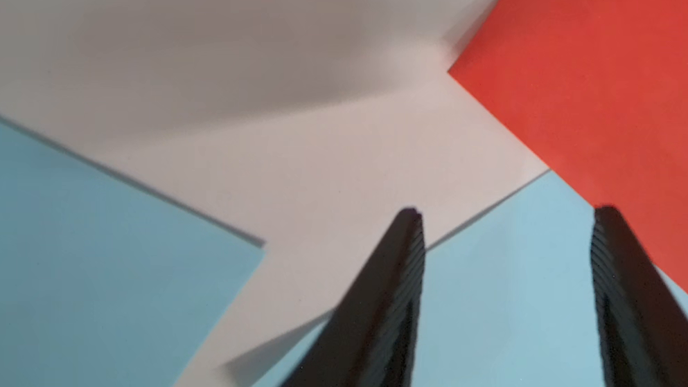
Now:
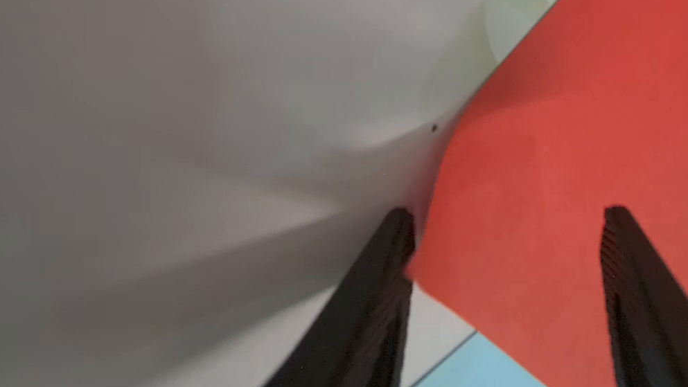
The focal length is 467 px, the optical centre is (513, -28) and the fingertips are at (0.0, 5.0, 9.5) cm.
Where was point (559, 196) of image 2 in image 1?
[617, 65]
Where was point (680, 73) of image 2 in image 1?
out of view
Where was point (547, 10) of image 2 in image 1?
out of view
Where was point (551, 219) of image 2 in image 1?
[612, 85]
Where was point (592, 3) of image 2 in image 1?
out of view
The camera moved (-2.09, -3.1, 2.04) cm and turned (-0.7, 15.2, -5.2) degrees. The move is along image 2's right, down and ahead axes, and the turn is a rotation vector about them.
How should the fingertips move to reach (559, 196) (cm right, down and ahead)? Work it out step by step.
Match in image 1: (617, 65)
Lens distortion: small
Without the rotation = (617, 65) rotated by (0.7, -15.2, 5.2) degrees = (483, 60)
Disparity in y = 60 - 196 = -136 px
Pixels from centre = 60 - (-28) = 88 px
Depth = (focal length * move down - pixels from centre * move ahead) / disparity = (467 * (-3.1) - 88 * 2.04) / (-136) = (-1447.7 - 179.52) / (-136) = -1627.22 / (-136) = 12.0 cm
Right of the camera: about 1.2 cm
Down from the camera: about 5.4 cm
Offset = (right, down, depth) - fingertips = (1.2, 5.4, 12.0) - (0.0, 5.0, 9.5) = (1.2, 0.4, 2.5) cm
Is that point where the fingertips would close? no
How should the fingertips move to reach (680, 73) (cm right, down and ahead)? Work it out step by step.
Match in image 1: out of view, so can't triangulate
Estimated depth: about 14.5 cm
Right of the camera: about 5.2 cm
Down from the camera: about 2.9 cm
Offset = (right, down, depth) - fingertips = (5.2, 2.9, 14.5) - (0.0, 5.0, 9.5) = (5.2, -2.1, 5.0) cm
Is that point where the fingertips would close? no
